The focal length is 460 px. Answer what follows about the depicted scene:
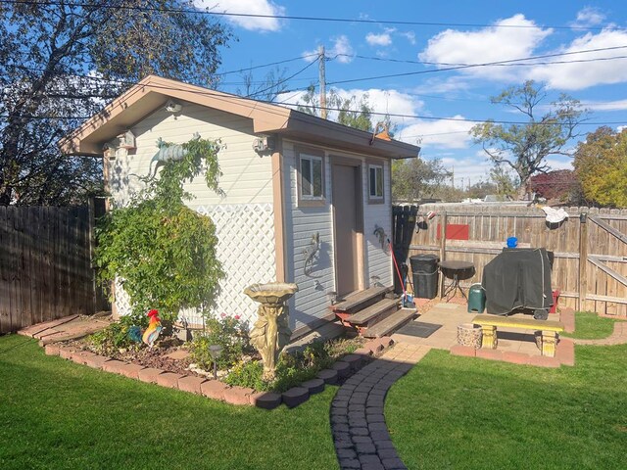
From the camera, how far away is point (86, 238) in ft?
26.0

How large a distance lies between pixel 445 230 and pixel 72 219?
286 inches

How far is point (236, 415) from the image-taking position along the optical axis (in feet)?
14.1

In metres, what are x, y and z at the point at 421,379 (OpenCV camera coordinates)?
(1.26, 1.68, 5.36)

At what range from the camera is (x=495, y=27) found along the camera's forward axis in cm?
1000

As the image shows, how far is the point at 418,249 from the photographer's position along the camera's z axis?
10.5m

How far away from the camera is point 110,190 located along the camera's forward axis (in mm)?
7703

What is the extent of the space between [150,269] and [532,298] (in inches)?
250

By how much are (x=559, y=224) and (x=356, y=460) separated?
7038 mm

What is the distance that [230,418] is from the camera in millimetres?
4223

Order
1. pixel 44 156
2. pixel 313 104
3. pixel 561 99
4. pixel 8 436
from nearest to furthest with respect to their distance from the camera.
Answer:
pixel 8 436, pixel 44 156, pixel 313 104, pixel 561 99

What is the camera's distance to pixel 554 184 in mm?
39906

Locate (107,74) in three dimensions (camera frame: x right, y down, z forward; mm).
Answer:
(-4462, -3466, 10008)

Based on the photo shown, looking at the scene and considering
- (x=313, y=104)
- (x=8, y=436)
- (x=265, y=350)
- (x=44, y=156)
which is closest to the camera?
(x=8, y=436)

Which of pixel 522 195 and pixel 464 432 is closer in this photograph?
pixel 464 432

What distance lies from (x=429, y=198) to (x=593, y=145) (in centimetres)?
1181

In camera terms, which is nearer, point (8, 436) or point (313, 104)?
point (8, 436)

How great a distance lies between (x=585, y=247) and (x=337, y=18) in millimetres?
6362

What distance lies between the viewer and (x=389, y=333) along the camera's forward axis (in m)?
7.23

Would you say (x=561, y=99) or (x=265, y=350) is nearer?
(x=265, y=350)

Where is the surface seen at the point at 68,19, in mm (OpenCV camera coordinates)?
(-4945, -4353, 9320)

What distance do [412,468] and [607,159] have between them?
112ft

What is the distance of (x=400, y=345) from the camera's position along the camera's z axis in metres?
6.84
